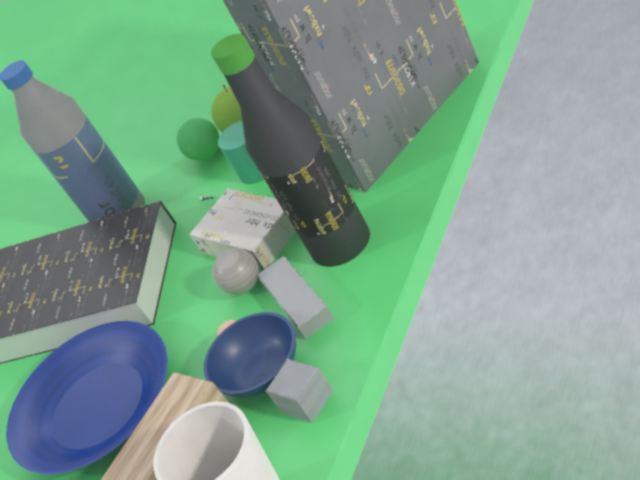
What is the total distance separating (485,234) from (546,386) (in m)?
0.35

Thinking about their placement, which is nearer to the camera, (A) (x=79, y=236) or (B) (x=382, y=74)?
(B) (x=382, y=74)

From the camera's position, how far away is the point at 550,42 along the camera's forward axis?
6.897 ft

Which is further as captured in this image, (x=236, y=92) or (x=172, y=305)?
(x=172, y=305)

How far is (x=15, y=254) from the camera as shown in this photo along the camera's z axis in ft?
3.63

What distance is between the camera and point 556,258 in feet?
5.55

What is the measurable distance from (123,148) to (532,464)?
2.329 feet

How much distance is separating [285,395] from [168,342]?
0.19 metres

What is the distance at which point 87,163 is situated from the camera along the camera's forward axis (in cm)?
106.6

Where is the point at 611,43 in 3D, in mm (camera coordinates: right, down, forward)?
(568, -383, 2020)

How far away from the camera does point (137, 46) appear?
1.41 m

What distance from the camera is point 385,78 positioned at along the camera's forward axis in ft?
3.20

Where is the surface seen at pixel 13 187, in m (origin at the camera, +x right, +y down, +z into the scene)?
(-0.379, -0.065, 1.282)

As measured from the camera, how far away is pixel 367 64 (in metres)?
0.95

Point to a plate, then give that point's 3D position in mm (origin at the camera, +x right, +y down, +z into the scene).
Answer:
(86, 397), at (-214, 144, 948)

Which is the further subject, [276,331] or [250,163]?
[250,163]

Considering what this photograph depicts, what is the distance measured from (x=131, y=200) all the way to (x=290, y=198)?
291 mm

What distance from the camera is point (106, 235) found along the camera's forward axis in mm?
1062
